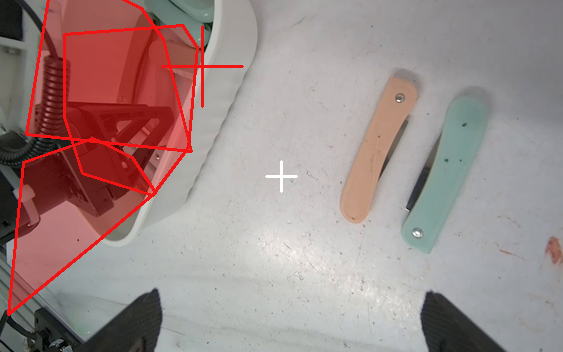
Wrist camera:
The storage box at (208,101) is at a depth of 196 mm.
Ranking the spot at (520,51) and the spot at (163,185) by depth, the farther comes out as the spot at (163,185).
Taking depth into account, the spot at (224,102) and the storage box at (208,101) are 27 mm apart.
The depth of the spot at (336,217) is 214 mm.
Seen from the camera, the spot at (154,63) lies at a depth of 254 mm.
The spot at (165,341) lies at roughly 341 mm from the camera.
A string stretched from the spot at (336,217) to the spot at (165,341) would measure 269 mm.
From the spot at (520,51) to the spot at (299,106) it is 142 mm.
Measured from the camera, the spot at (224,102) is 222 mm away.
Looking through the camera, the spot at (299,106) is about 214 mm away.
